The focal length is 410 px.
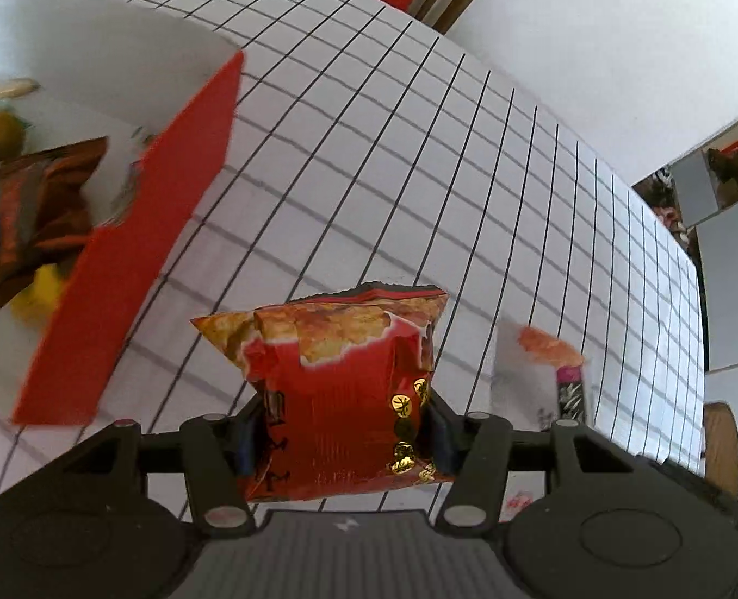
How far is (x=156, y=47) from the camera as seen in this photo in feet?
0.60

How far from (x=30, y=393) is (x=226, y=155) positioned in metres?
0.21

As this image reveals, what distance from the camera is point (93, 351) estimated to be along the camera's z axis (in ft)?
0.53

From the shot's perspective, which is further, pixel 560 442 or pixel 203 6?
pixel 203 6

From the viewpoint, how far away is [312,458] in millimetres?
112

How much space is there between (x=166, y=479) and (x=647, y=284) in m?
0.56

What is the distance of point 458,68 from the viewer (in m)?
0.41

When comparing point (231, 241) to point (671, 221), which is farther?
point (671, 221)

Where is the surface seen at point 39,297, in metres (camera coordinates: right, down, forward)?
(-0.171, -0.001, 0.161)

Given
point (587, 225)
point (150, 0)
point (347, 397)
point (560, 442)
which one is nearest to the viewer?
point (560, 442)

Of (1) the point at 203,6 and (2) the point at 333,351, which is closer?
(2) the point at 333,351

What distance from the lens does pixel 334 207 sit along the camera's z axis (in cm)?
29.5

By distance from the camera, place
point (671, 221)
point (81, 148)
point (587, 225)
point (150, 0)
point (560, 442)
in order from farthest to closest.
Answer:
point (671, 221), point (587, 225), point (150, 0), point (81, 148), point (560, 442)

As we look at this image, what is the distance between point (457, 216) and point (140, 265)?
25.3 cm

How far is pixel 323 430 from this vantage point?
11.1 centimetres

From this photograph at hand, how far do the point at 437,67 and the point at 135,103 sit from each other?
321 mm

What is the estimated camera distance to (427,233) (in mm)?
321

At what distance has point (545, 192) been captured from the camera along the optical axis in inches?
15.86

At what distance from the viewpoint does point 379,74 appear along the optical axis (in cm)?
35.9

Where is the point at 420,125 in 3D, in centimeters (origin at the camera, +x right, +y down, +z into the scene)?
(5.0, -16.3, 35.7)

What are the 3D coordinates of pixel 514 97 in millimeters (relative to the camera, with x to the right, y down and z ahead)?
(185, -251, 440)

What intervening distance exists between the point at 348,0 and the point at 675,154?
3.867 feet
